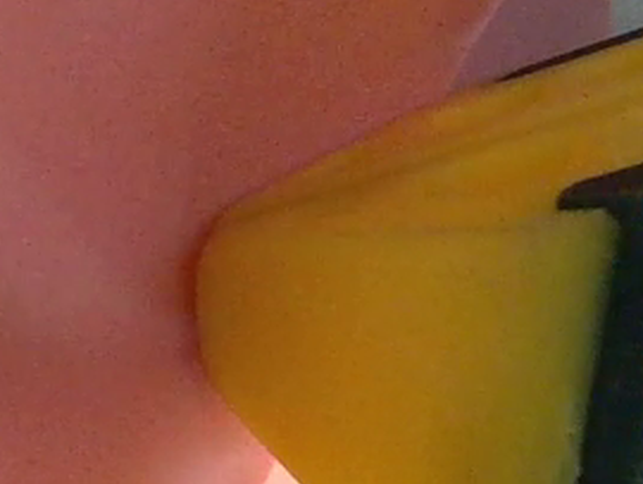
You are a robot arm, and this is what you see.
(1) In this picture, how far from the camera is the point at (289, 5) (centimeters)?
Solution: ~9.1 cm
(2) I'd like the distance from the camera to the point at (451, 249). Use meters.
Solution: ~0.063 m
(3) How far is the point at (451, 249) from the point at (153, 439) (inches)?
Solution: ~1.6 in
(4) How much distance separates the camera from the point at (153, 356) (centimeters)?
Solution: ~8.7 cm
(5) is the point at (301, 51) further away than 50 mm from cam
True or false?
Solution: true
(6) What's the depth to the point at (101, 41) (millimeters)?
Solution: ~79 mm
